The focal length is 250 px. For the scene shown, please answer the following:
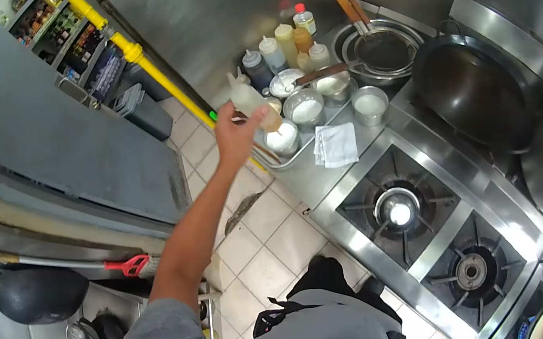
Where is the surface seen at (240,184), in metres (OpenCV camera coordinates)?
(-0.217, 0.101, 1.753)

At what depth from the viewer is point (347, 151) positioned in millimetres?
784

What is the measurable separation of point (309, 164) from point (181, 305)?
0.64 m

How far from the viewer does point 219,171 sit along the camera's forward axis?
18.03 inches

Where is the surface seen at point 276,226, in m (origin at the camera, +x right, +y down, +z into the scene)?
(0.028, 0.371, 1.586)

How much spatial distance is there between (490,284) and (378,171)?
58.5 centimetres

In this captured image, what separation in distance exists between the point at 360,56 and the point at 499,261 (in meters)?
0.88

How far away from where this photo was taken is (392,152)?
0.75m

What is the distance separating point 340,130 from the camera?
80.8 centimetres

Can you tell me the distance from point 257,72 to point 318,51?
8.96 inches

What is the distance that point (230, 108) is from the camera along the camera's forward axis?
0.49 m

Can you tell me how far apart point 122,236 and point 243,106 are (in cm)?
105.8

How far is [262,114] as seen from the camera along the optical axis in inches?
18.80

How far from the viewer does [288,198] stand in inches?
63.45

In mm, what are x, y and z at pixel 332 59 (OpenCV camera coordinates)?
(206, -400, 818)

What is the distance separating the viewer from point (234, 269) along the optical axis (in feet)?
5.27

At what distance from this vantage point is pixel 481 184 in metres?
0.60

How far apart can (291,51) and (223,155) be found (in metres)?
0.57
